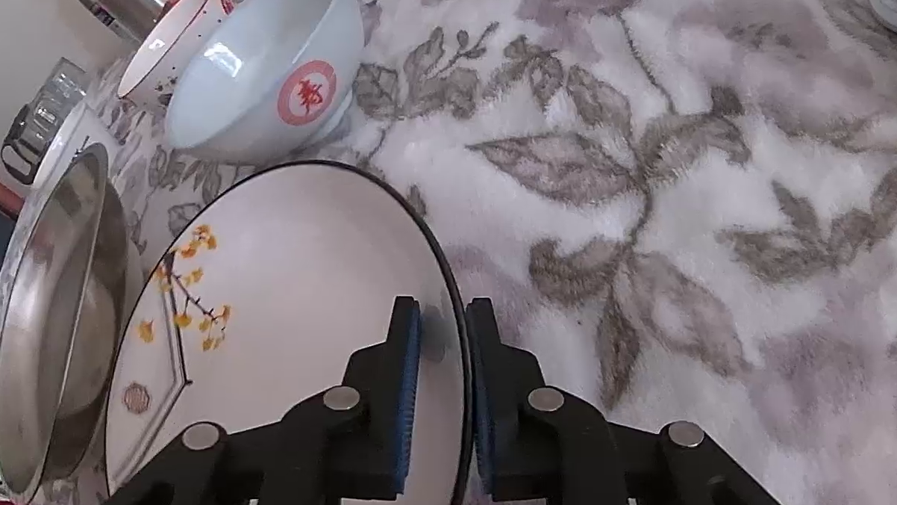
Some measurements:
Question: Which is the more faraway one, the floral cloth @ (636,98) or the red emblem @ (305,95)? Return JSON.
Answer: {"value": "red emblem"}

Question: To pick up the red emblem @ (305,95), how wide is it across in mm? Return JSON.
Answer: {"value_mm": 27}

